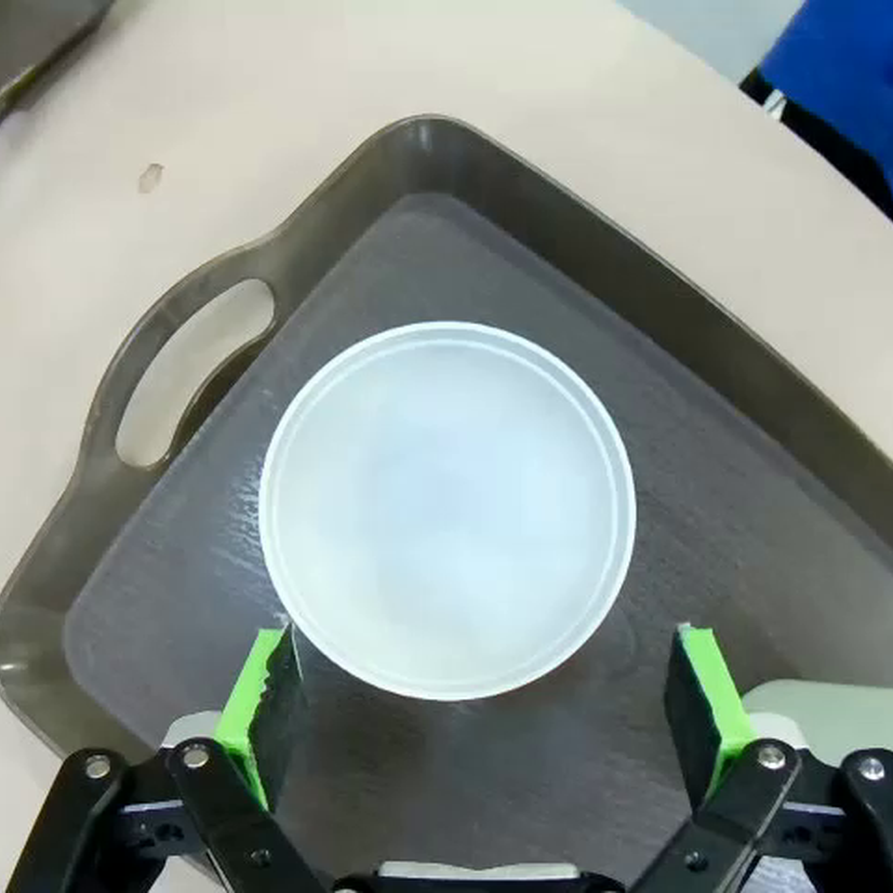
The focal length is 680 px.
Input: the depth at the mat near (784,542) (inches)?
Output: About 10.6 in from the camera.
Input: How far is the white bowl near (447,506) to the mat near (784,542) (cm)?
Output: Approximately 14.7 cm.
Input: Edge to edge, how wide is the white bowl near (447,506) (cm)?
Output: About 11.4 cm.
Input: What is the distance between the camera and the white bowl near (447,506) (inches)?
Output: Its depth is about 9.5 in.
